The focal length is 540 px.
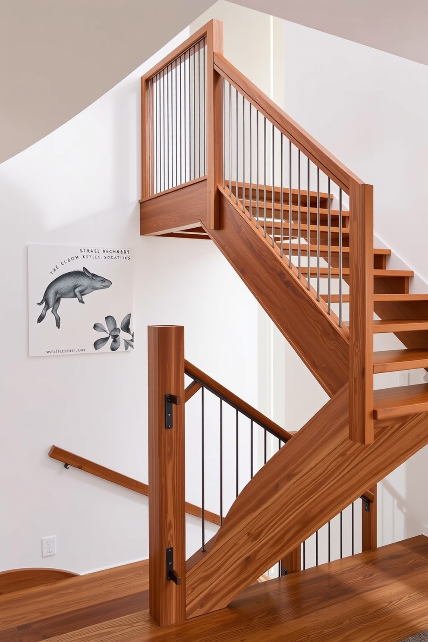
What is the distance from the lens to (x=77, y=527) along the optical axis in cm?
418

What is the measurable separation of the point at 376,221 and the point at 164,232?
1507 mm

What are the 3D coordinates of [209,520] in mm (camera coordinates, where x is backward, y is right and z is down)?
(-4836, -44, 1771)

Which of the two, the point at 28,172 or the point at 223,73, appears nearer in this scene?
the point at 223,73

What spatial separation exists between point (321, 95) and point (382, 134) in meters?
0.74

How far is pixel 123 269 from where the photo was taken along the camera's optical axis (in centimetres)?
433

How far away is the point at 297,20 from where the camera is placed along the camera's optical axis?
1.77 meters

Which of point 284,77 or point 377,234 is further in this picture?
point 284,77

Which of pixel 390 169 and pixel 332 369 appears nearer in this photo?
pixel 332 369

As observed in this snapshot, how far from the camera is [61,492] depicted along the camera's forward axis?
412cm

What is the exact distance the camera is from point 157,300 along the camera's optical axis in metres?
4.53

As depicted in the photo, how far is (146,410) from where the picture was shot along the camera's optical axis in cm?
446

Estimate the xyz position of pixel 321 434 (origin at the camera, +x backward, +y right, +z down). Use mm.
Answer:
(-2209, 437, 462)

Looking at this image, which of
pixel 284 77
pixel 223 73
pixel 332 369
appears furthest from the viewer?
pixel 284 77

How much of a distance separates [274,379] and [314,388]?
4.73 feet

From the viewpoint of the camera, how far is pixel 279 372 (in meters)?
5.93

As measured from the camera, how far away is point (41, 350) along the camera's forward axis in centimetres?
402

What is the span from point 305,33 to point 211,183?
1906 millimetres

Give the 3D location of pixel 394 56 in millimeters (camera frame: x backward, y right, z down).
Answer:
(-3494, 1157, -1698)

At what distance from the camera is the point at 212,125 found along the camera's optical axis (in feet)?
10.6

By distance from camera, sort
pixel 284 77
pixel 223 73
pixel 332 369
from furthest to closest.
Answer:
pixel 284 77
pixel 223 73
pixel 332 369

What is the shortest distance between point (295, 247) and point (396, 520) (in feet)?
6.67

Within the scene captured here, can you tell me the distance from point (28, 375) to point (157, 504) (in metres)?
2.04
